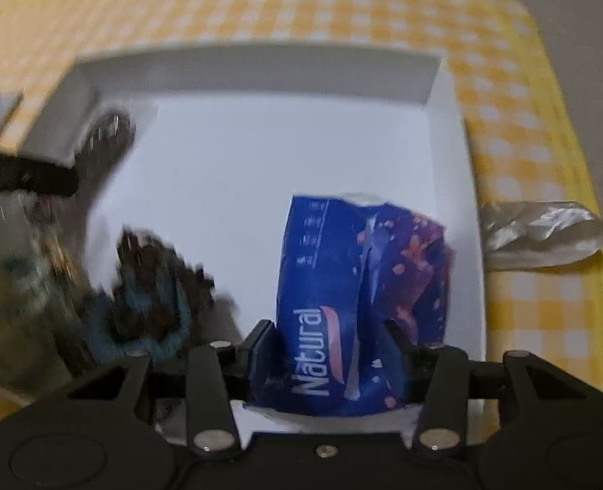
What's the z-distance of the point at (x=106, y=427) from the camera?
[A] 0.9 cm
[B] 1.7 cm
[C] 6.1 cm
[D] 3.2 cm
C
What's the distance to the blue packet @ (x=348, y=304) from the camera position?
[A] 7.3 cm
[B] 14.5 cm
B
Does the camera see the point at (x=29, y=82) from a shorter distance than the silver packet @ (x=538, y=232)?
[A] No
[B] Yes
A
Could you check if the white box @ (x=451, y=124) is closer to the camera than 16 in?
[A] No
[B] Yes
B
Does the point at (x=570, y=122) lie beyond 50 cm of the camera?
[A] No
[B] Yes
A
